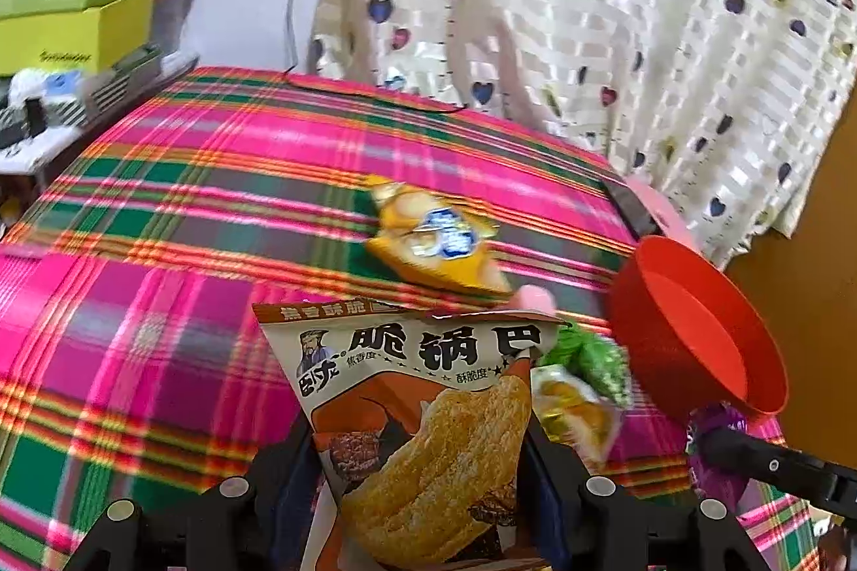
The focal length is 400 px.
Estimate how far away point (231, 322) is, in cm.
21.9
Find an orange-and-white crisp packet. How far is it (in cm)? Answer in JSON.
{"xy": [416, 403], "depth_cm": 9.4}
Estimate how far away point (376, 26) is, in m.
0.535
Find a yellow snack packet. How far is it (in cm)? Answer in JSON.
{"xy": [435, 244], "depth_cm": 25.2}
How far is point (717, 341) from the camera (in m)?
0.352
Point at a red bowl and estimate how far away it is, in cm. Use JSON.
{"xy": [718, 326], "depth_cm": 36.9}
